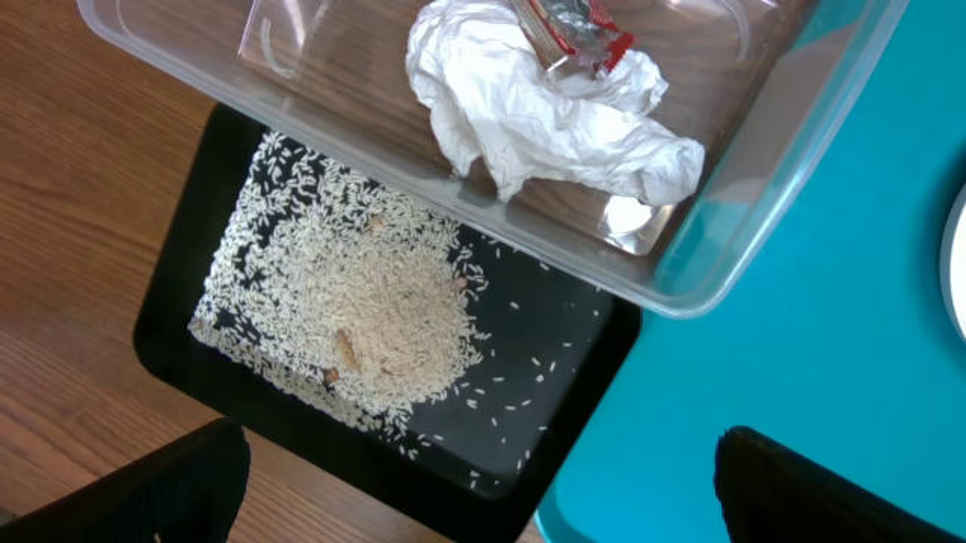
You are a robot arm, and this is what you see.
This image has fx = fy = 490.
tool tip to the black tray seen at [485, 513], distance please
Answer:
My estimate: 10.2 inches.
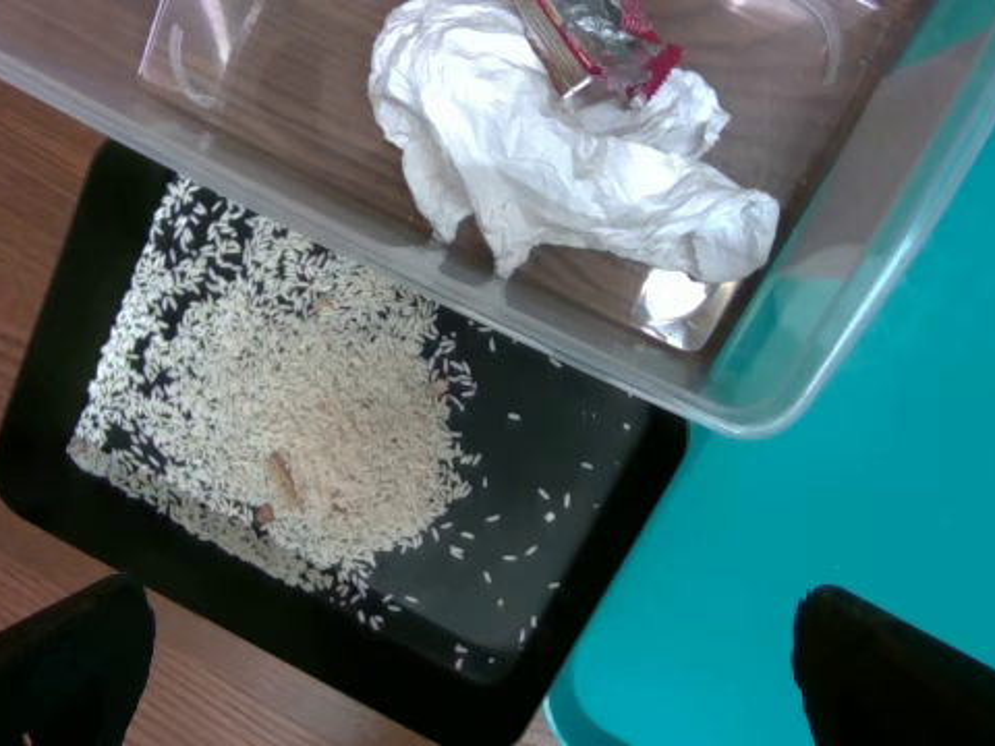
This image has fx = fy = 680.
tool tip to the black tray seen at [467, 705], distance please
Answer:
My estimate: 10.1 inches.
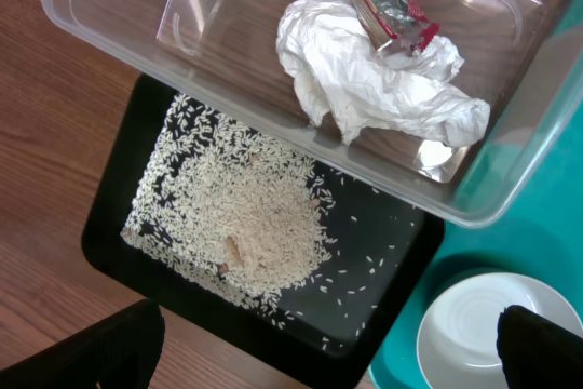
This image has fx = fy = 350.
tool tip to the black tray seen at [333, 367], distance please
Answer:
My estimate: 10.3 inches.
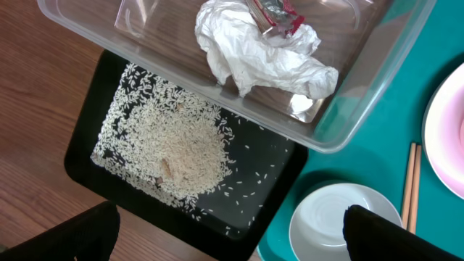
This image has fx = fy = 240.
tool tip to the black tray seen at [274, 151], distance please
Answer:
My estimate: 8.6 inches.
